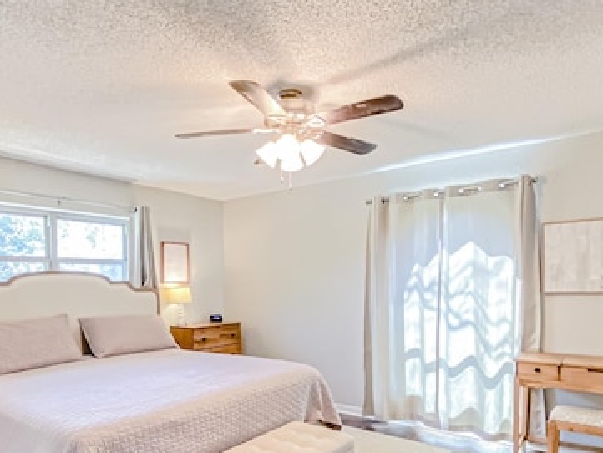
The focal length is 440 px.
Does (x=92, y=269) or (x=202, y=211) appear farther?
(x=202, y=211)

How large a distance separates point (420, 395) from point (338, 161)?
89.8 inches

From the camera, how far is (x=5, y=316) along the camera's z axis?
3.30 meters

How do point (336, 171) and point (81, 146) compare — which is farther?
point (336, 171)

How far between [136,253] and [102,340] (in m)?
1.11

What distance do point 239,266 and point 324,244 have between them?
4.10 feet

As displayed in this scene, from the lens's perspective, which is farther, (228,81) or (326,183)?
(326,183)

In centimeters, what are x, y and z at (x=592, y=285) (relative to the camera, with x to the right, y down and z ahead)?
(210, 47, 338)

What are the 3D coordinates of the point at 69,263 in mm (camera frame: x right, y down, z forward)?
(-2208, 366, 3977)

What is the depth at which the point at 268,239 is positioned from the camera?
5208 millimetres

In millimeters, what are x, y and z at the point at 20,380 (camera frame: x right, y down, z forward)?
(-1856, 1016, 2630)

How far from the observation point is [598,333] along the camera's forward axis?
3.34 metres

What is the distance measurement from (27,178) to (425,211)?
351 cm

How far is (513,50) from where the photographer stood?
2.27 m

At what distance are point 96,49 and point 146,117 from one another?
833mm

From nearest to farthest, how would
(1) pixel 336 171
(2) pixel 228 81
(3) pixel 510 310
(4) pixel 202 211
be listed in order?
(2) pixel 228 81
(3) pixel 510 310
(1) pixel 336 171
(4) pixel 202 211

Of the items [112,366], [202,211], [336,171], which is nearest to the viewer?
[112,366]

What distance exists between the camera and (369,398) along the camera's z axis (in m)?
4.25

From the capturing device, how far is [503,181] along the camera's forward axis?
379 centimetres

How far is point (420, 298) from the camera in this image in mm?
4103

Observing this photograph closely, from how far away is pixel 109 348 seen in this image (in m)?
3.58

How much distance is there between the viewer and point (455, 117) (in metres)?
3.14

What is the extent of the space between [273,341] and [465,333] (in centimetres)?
216
